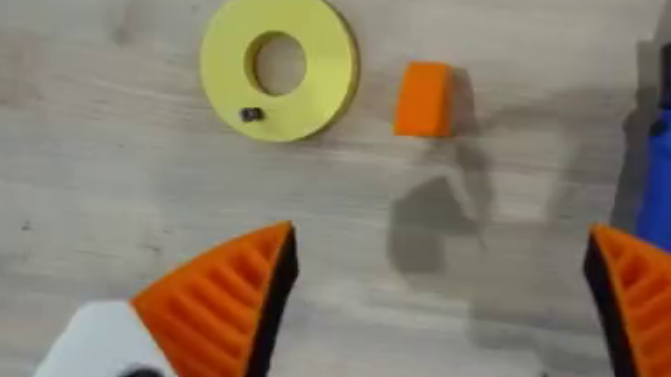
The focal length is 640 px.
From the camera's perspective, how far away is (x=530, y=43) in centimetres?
35.9

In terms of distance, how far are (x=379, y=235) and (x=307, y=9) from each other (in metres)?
0.14

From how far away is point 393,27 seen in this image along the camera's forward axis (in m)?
0.38

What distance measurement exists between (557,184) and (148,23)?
26.3cm

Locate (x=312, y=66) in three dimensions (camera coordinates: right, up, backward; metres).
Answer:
(-0.012, 0.070, -0.373)

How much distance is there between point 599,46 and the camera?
0.35 m

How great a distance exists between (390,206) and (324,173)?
0.04m

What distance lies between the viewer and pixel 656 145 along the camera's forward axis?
12.45 inches

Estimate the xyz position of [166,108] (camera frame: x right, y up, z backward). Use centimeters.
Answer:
(-10.1, 4.9, -41.3)

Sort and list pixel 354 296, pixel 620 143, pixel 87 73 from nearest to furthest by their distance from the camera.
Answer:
pixel 620 143, pixel 354 296, pixel 87 73

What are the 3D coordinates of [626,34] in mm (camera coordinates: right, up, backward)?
(163, 87, -346)

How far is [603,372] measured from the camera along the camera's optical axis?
14.18 inches

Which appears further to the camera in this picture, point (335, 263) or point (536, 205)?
point (335, 263)

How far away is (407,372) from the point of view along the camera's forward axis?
38.8cm

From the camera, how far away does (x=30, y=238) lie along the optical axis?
44.0 cm

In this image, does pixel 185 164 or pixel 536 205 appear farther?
pixel 185 164

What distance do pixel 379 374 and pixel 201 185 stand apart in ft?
0.52

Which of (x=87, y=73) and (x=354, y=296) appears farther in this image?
(x=87, y=73)

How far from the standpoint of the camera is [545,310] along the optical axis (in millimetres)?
366

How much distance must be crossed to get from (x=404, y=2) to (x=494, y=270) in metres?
0.17

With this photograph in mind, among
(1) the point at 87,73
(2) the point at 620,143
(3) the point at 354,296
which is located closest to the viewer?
(2) the point at 620,143

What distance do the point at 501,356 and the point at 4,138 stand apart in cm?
33.9

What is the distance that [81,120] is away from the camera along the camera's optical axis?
427 mm
